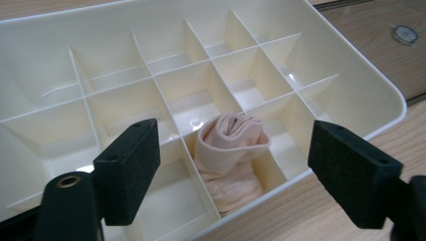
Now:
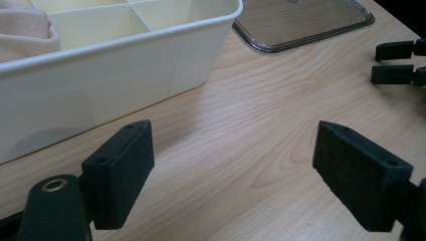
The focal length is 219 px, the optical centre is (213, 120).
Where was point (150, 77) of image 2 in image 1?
hidden
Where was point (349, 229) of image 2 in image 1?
out of view
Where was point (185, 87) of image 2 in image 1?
hidden
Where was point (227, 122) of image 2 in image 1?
hidden
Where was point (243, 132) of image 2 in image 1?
hidden
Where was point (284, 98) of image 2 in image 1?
[411, 162]
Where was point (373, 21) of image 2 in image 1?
out of view
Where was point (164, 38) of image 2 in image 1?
hidden
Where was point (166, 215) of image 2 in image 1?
out of view
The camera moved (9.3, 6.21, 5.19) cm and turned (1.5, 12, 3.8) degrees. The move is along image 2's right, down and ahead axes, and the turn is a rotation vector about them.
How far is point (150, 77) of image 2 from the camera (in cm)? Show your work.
Same point in image 1: hidden, so can't triangulate
Estimated depth ≈ 14.2 cm
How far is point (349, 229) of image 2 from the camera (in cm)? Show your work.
Same point in image 1: out of view, so can't triangulate
Estimated depth ≈ 17.0 cm
